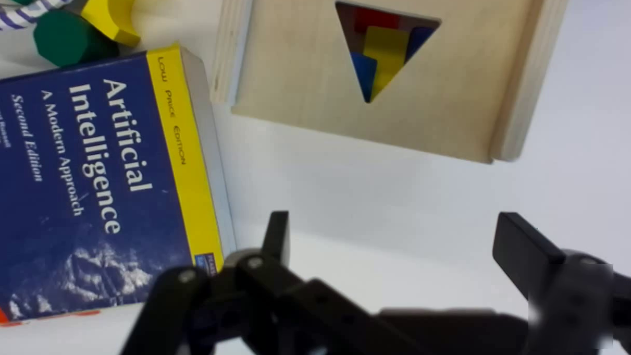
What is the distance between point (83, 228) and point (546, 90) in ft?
1.192

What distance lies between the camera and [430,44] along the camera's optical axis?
0.177m

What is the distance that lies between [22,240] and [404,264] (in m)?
0.300

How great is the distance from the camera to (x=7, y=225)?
11.54 inches

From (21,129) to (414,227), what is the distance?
30.6 centimetres

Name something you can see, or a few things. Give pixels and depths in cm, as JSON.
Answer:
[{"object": "lid", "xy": [420, 92], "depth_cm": 18.0}]

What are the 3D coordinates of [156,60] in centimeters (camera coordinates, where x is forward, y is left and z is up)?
(26.8, 11.0, 8.1)

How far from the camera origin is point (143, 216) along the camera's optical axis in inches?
11.25

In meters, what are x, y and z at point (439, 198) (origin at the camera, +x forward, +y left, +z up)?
(0.304, -0.099, -0.017)

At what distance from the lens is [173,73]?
26.8cm

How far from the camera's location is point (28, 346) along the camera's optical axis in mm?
353

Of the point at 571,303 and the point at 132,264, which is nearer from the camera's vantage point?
the point at 571,303

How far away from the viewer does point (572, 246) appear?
303mm

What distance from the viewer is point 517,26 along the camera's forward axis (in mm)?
171

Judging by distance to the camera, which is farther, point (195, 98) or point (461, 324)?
point (195, 98)

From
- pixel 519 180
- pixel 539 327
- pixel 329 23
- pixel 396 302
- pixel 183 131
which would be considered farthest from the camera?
pixel 396 302

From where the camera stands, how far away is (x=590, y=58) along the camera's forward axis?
11.01 inches

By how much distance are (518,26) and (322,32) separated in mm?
87
